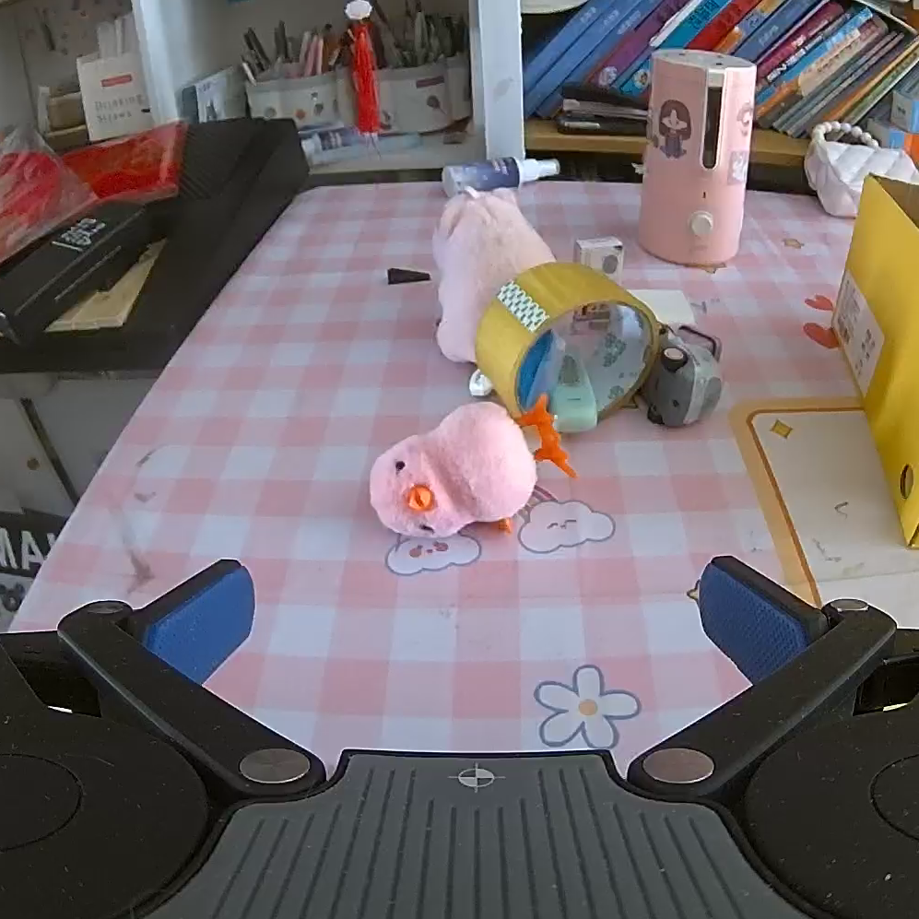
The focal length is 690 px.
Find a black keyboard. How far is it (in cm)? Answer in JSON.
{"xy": [109, 261], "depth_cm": 50.7}
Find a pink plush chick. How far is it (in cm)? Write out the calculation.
Pixel: (454, 470)
Endpoints: (446, 418), (484, 522)
Size in the image = √((484 − 446)² + (522 − 418)²) = 111 px
Actual size ≈ 4.9 cm
Depth = focal length × actual size ÷ size in the image = 690 × 4.9 ÷ 111 = 30.5 cm
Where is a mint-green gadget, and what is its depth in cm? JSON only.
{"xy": [574, 394], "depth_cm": 36.1}
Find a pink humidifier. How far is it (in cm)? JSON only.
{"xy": [699, 159], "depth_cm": 47.3}
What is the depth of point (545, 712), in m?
0.246
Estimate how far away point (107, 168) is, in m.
0.616
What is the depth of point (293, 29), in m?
0.852
